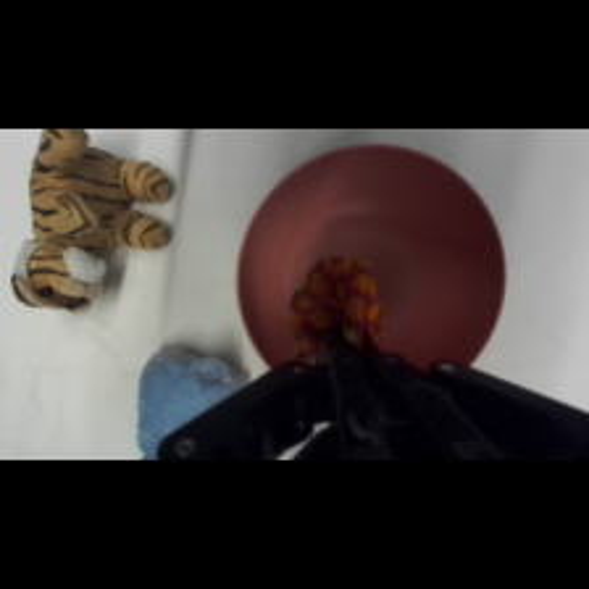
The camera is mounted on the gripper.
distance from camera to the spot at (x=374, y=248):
25.6 cm
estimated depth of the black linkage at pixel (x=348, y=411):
8.4 cm
